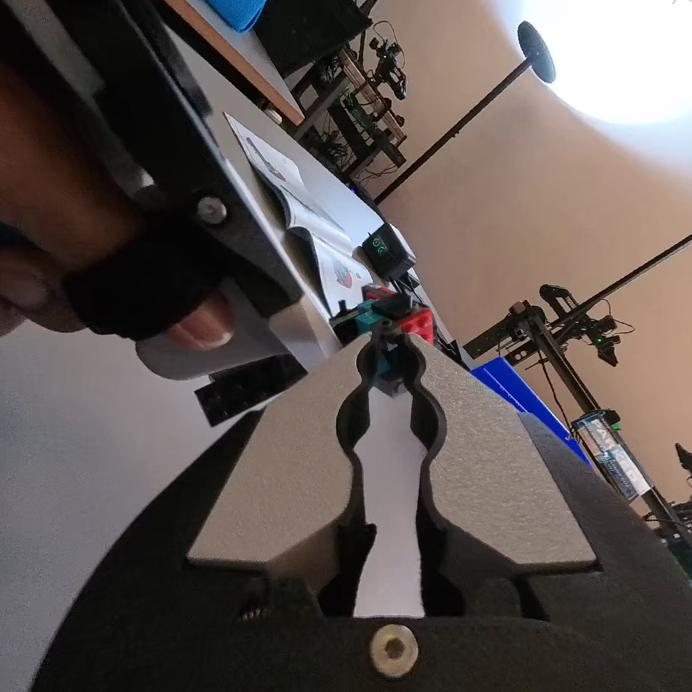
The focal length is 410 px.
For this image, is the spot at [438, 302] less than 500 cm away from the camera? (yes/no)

yes

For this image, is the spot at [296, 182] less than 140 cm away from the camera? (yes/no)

yes

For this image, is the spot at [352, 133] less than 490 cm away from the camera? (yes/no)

yes

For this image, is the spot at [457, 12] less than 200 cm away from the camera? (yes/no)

no

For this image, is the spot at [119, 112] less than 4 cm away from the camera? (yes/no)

no

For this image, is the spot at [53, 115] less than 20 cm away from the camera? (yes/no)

yes

